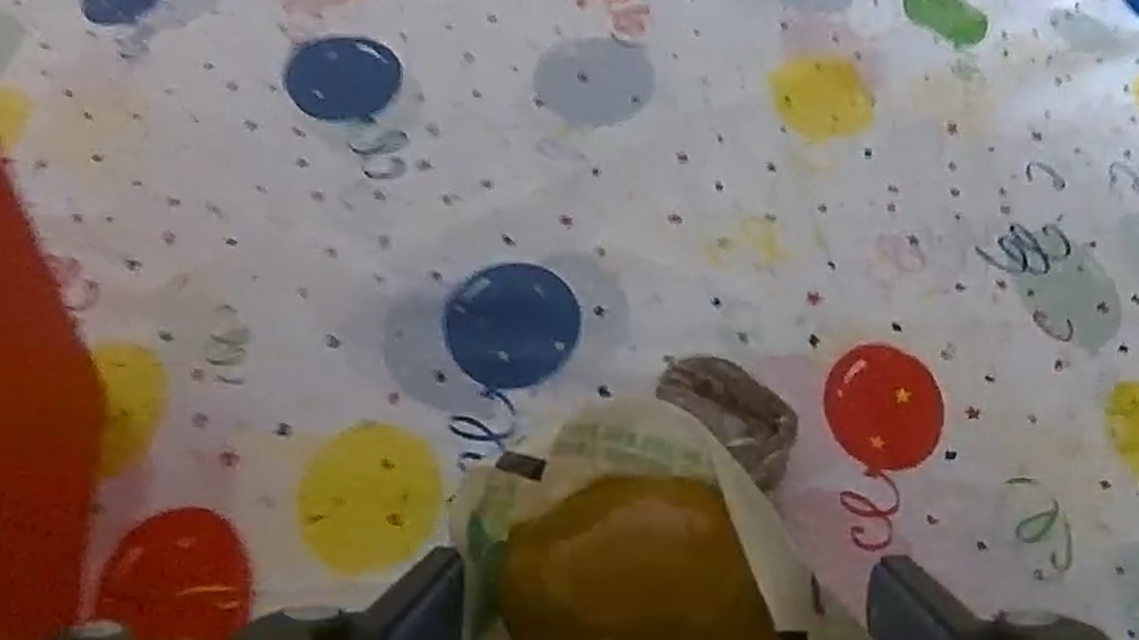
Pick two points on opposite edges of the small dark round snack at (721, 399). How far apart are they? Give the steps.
Actual size ≈ 3.6 cm
Edges: (676, 358), (788, 458)
Apparent size = √((788 − 676)² + (458 − 358)²) = 150 px
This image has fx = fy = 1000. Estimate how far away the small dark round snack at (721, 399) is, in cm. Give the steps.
Depth = focal length × actual size / apparent size = 1000 × 3.6 / 150 = 24.0 cm
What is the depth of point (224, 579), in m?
0.212
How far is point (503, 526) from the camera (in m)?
0.133
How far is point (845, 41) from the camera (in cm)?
38.8
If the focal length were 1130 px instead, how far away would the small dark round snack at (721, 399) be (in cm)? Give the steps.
Depth = focal length × actual size / apparent size = 1130 × 3.6 / 150 = 27.1 cm
